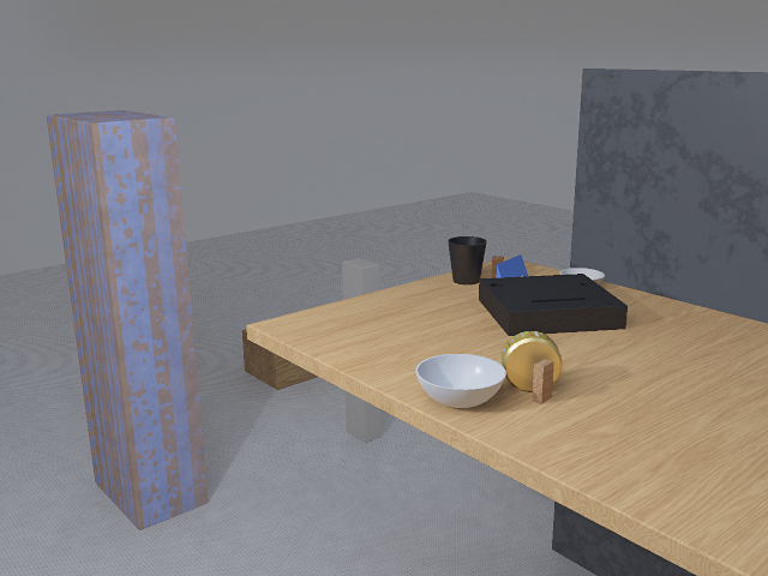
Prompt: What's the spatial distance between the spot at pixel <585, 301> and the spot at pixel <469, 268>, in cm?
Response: About 30.3 centimeters.

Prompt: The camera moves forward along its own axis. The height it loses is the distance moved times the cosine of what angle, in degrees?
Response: About 73°.

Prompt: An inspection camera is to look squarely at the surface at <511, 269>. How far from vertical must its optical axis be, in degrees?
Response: About 66°.

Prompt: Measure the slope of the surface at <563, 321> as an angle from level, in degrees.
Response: About 90°.

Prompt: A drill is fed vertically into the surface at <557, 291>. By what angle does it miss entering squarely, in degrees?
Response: About 0°.

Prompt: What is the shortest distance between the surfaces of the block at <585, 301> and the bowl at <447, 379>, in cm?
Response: About 20.9 centimeters.

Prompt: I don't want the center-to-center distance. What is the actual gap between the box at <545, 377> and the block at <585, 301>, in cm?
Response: About 23.9 centimeters.

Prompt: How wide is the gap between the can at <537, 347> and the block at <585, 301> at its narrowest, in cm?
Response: About 19.8 centimeters.

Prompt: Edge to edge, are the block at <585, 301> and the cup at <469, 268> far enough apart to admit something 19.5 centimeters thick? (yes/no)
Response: No.

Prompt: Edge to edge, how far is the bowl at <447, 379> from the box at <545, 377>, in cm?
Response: About 3.8 centimeters.

